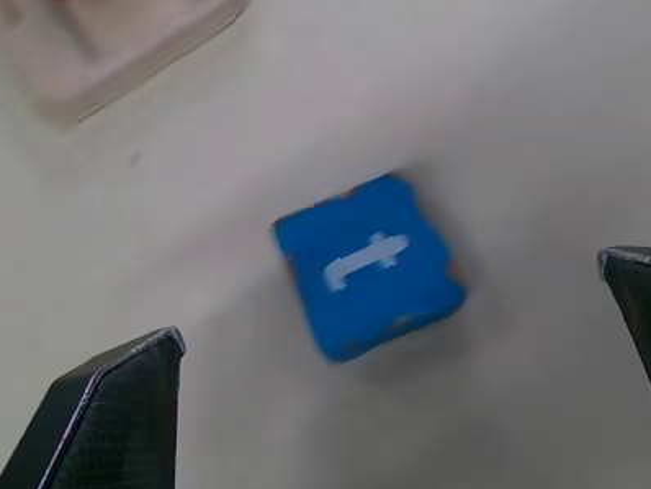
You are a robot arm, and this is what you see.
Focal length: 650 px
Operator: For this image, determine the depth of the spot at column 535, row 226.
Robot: 128 mm
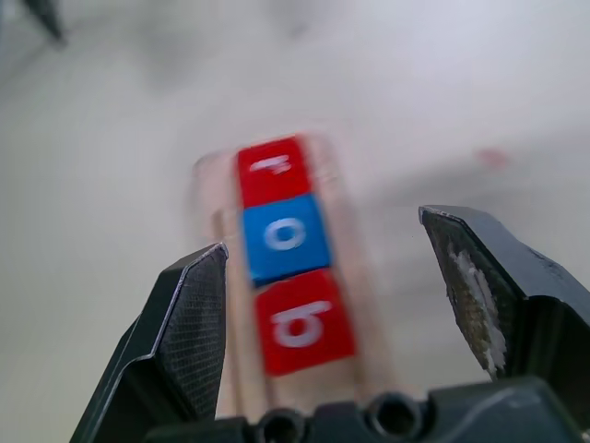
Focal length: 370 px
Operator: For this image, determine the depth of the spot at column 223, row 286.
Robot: 104 mm
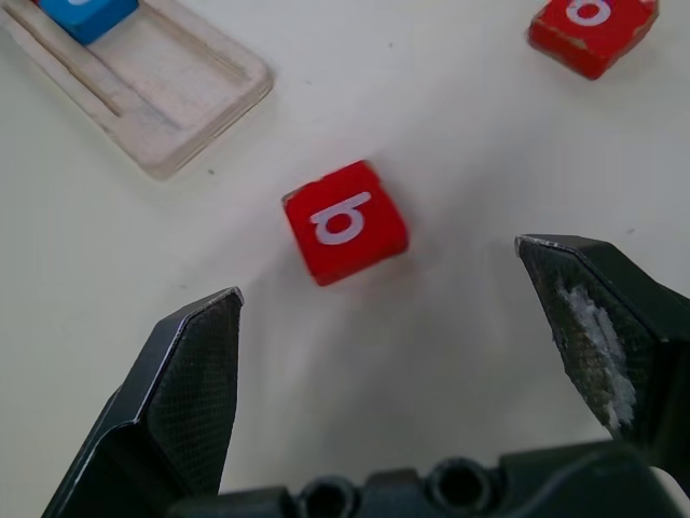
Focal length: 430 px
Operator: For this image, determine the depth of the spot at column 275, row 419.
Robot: 108 mm
